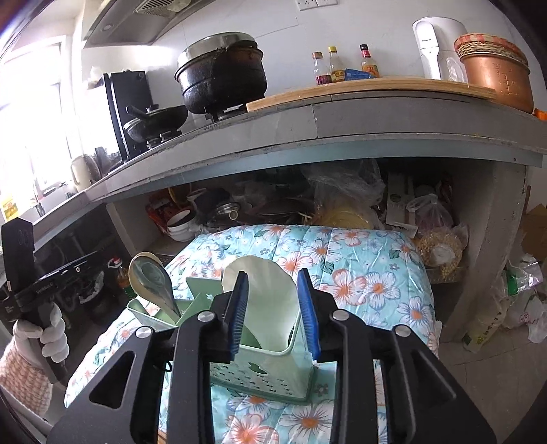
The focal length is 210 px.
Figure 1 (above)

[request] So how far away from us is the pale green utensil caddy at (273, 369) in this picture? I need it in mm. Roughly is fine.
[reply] Looks like 129 mm.
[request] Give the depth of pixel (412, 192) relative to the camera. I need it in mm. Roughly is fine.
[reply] Depth: 576 mm.
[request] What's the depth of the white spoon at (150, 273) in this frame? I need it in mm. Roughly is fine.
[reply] 217 mm or so.
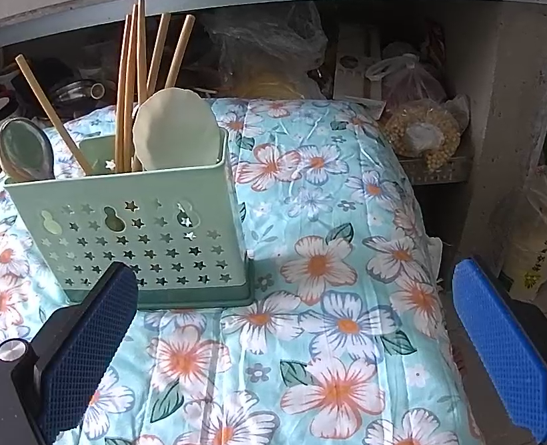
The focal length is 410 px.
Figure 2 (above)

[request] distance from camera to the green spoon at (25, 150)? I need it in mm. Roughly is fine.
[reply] Roughly 307 mm.
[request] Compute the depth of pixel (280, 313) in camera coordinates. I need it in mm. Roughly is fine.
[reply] About 338 mm.
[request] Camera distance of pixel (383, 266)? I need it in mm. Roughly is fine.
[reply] It's 359 mm away.
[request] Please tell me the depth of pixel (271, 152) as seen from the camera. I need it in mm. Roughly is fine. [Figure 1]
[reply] About 381 mm.
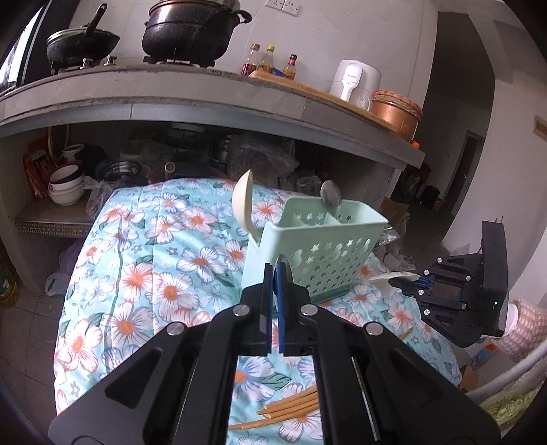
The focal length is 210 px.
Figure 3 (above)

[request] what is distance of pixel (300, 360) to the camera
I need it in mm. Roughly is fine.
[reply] Depth: 199 mm.
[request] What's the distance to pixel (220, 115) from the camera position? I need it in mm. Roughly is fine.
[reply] Maybe 404 mm.
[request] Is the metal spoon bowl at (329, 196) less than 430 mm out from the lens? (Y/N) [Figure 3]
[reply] Y.
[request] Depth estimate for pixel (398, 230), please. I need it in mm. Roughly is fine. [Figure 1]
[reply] The camera is 524 mm from pixel (398, 230).
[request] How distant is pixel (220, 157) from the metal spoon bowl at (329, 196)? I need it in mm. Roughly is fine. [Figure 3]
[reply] Approximately 708 mm.
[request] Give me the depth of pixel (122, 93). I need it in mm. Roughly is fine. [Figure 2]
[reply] The camera is 306 mm from pixel (122, 93).
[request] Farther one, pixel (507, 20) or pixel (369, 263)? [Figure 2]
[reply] I think pixel (507, 20).
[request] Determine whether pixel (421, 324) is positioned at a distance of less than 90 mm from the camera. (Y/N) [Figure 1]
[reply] N.
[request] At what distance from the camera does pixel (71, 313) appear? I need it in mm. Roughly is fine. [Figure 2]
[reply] Somewhere near 86 mm.
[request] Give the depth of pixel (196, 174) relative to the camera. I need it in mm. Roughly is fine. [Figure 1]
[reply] Around 491 mm.
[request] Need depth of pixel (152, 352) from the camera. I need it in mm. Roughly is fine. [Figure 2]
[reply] I'd estimate 321 mm.
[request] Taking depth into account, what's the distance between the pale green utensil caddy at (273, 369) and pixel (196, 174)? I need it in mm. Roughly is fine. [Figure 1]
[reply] 471 mm or so.
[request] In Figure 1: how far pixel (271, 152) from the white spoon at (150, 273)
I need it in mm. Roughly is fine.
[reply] About 294 mm, straight-line.
